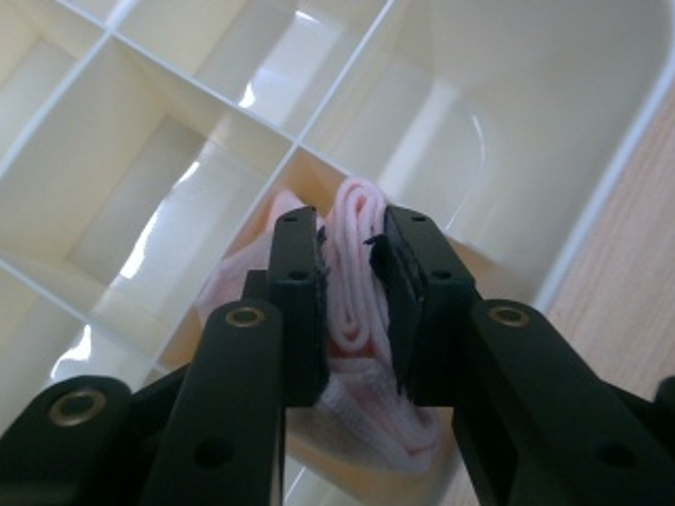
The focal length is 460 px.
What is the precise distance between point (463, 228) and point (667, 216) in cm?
7.6

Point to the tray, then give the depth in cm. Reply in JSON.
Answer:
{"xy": [598, 201], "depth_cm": 8.6}

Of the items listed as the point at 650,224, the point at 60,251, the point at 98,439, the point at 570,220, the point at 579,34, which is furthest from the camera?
the point at 650,224

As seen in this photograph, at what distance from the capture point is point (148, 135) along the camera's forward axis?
0.517ft

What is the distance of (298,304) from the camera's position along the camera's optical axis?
77 millimetres

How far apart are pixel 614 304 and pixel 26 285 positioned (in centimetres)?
19.8

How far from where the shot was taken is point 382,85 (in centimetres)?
16.7

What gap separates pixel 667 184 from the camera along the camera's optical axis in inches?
6.70

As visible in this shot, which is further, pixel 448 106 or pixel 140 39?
pixel 448 106

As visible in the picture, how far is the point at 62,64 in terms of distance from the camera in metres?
0.161

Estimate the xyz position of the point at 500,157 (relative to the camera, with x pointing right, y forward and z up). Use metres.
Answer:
(0.058, 0.165, 0.034)

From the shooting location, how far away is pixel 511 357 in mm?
64

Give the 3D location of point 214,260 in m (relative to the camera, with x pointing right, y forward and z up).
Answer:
(-0.042, 0.155, -0.003)

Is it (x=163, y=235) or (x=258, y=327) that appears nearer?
(x=258, y=327)

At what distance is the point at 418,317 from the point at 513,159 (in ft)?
0.336

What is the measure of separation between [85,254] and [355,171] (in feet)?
0.322

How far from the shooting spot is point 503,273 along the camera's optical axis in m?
0.109

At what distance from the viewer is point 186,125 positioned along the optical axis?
0.160 m

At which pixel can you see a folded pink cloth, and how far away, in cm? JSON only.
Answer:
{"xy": [357, 306], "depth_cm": 9.4}
